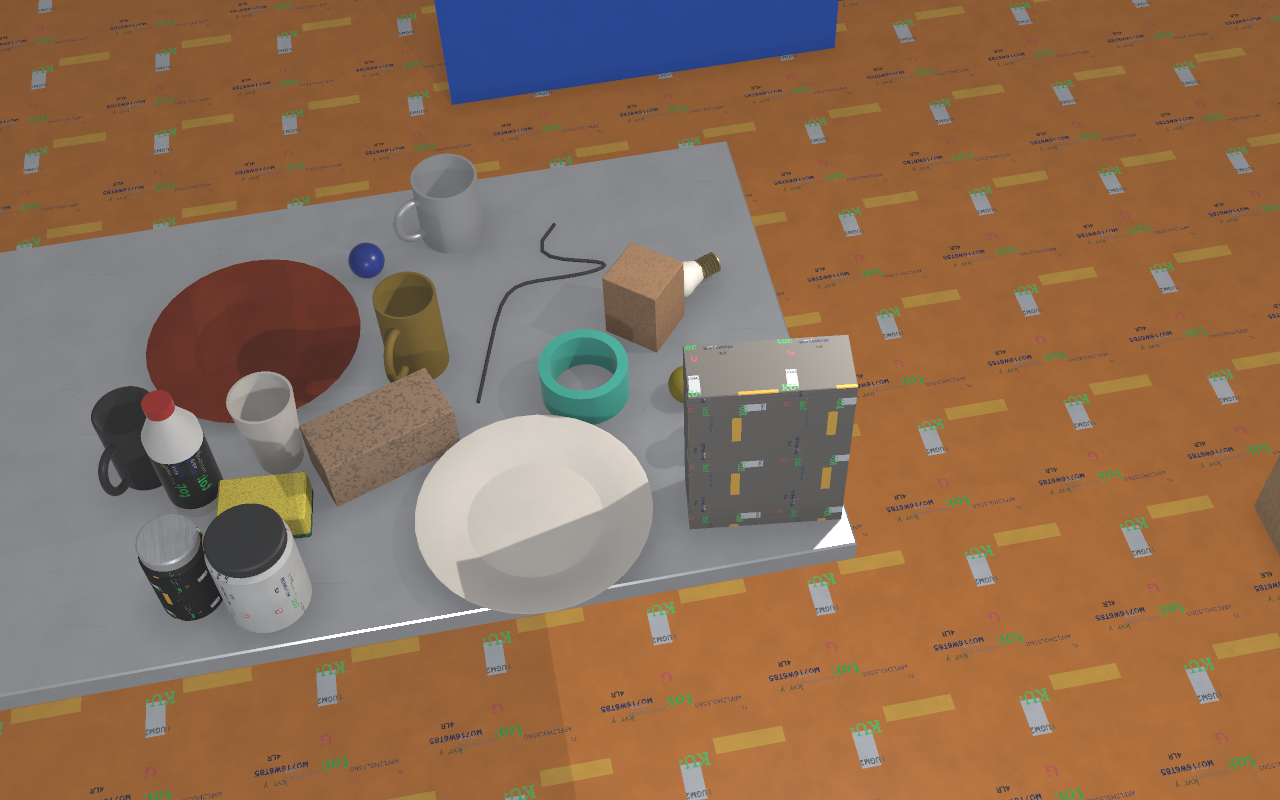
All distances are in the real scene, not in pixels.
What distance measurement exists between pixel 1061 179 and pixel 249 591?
2220 mm

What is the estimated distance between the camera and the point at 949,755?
7.923ft

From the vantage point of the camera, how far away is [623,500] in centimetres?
161.9

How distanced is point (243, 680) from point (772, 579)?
90.3cm

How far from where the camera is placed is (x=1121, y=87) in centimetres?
335.8

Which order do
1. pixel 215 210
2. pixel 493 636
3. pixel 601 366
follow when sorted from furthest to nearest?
1. pixel 215 210
2. pixel 493 636
3. pixel 601 366

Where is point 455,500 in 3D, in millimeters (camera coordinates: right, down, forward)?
(-196, 107, 1629)

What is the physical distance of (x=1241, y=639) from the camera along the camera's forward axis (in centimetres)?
252.3

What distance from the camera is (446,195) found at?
6.197 ft

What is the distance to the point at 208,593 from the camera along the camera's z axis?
5.040ft

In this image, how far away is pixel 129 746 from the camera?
97.30 inches

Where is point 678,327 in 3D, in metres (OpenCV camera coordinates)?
(0.045, -0.084, 1.779)

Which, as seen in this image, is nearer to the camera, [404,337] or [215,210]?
[404,337]

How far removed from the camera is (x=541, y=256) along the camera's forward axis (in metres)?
1.855

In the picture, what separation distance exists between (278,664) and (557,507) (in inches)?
43.76

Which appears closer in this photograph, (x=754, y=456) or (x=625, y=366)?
(x=754, y=456)

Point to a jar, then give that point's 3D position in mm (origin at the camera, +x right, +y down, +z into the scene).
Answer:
(257, 568), at (-365, 161, 1459)

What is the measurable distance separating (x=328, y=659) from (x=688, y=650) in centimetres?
60.2
